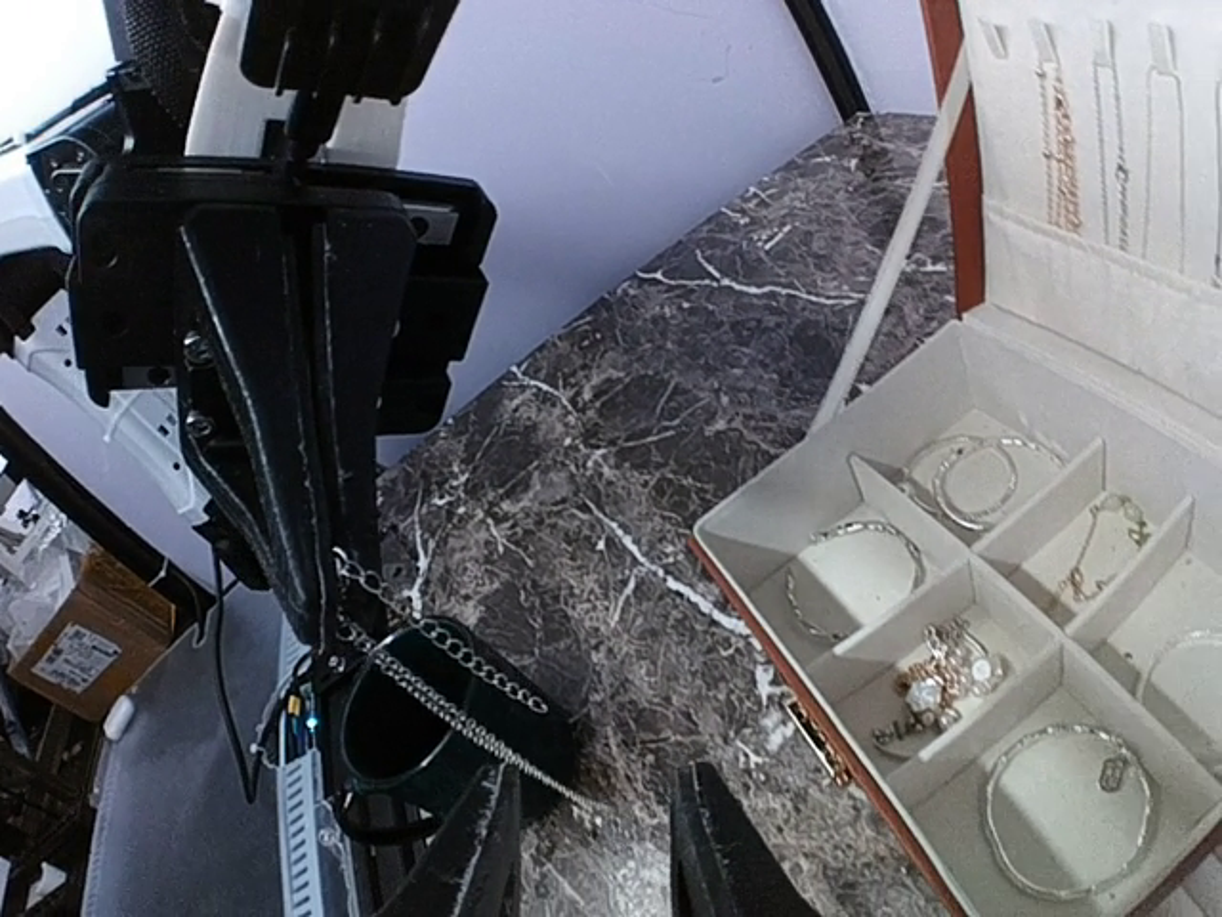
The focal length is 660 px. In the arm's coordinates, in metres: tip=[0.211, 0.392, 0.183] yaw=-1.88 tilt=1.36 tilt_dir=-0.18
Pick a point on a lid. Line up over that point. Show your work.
Lid: pixel (1096, 94)
Where the gripper would land: (833, 914)
Error right in the image ≈ 0.205 m
Error up in the image ≈ 0.169 m
Image right, in the arm's axes = (cos(yaw), sin(yaw)) = (cos(-1.88), sin(-1.88)) = (-0.304, -0.953)
Image up, in the arm's axes = (-sin(yaw), cos(yaw)) = (0.953, -0.304)
Move = error right · image right + error up · image up = 0.205 · (-0.304, -0.953) + 0.169 · (0.953, -0.304) = (0.099, -0.247) m
Target = tip + move = (0.211, 0.392) + (0.099, -0.247) = (0.310, 0.145) m
Distance to move = √(0.099² + (-0.247)²) = 0.266 m
Lined up before moving (within 0.02 m)? 0.266 ≥ 0.02, so no
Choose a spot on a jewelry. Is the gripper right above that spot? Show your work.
Jewelry: pixel (1121, 759)
Where the gripper would land: (833, 914)
Error right in the image ≈ 0.117 m
Error up in the image ≈ 0.018 m
Image right, in the arm's axes = (cos(yaw), sin(yaw)) = (cos(-1.88), sin(-1.88)) = (-0.304, -0.953)
Image up, in the arm's axes = (-sin(yaw), cos(yaw)) = (0.953, -0.304)
Move = error right · image right + error up · image up = 0.117 · (-0.304, -0.953) + 0.018 · (0.953, -0.304) = (-0.018, -0.117) m
Target = tip + move = (0.211, 0.392) + (-0.018, -0.117) = (0.193, 0.275) m
Distance to move = √((-0.018)² + (-0.117)²) = 0.118 m
Lined up (within 0.02 m)? 0.118 ≥ 0.02, so no
